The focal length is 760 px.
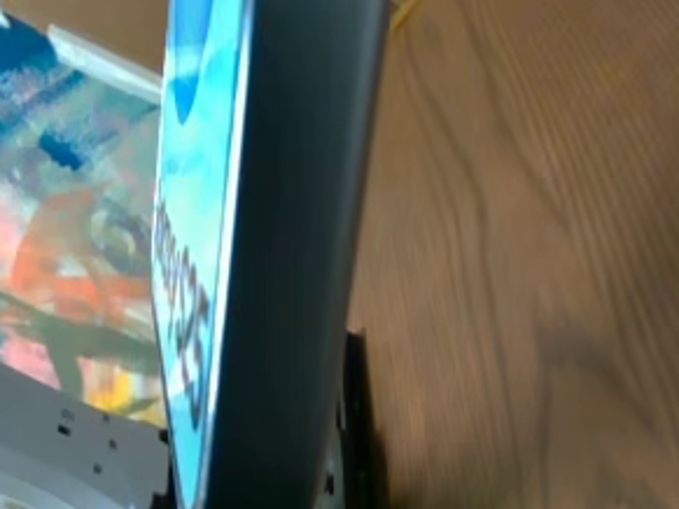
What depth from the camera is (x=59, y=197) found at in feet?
3.194

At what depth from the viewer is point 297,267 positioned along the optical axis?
67 mm

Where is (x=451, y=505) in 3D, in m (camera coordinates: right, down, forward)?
(0.066, 0.150, 0.458)

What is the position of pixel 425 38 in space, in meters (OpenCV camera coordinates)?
(0.080, -0.208, 0.764)

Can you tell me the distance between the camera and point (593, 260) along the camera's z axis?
1.452 ft

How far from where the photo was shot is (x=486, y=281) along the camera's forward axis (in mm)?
521

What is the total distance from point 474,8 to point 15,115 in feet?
1.791

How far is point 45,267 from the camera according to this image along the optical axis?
1.055 metres

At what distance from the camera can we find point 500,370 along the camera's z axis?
472 mm

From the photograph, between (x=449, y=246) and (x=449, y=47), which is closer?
(x=449, y=246)

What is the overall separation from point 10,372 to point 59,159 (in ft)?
2.011

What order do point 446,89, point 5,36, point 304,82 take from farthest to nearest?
point 5,36
point 446,89
point 304,82

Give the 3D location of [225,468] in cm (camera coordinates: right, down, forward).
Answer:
(-1.1, 2.1, 7.1)

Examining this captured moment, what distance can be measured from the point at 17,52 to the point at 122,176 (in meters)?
0.200

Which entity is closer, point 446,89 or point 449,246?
point 449,246

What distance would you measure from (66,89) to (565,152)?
0.607 m

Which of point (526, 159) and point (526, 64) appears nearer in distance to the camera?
point (526, 159)

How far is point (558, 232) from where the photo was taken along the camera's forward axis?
1.569 ft

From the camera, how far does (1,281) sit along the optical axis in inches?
41.99

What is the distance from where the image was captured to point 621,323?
40.5 cm

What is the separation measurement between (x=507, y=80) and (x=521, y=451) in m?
0.297

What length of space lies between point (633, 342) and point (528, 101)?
227 millimetres

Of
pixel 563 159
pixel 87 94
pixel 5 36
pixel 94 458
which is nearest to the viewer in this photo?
pixel 94 458
